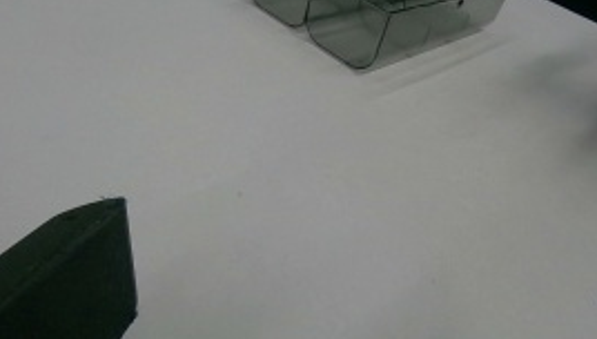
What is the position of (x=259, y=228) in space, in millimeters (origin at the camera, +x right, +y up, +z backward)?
(-16, -25, -207)

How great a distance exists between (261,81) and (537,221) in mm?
174

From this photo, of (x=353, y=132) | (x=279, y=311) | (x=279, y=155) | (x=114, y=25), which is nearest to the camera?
(x=279, y=311)

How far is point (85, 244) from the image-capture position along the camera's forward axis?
0.075m

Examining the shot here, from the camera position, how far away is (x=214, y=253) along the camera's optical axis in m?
0.193

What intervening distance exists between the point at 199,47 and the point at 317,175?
12.2 centimetres

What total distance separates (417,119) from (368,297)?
0.141m

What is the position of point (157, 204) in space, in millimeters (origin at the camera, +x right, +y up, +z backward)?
(-59, -15, -206)

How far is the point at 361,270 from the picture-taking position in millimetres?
201

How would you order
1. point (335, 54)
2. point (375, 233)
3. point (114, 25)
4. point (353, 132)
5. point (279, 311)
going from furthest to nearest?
point (335, 54)
point (114, 25)
point (353, 132)
point (375, 233)
point (279, 311)

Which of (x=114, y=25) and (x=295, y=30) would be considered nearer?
(x=114, y=25)

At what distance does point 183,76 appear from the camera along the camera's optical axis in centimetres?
27.7

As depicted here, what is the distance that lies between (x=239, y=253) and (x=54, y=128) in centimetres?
10.6

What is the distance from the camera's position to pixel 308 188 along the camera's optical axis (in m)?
0.231

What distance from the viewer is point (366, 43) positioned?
0.305 m

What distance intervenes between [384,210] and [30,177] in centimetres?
15.4

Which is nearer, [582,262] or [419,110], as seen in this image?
[582,262]

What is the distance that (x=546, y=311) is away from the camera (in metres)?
0.204

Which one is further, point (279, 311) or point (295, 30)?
point (295, 30)

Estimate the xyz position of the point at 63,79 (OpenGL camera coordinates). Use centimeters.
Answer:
(-11.9, 4.6, -25.3)

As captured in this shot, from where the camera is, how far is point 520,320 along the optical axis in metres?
0.197

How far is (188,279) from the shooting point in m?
0.182

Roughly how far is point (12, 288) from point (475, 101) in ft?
1.038
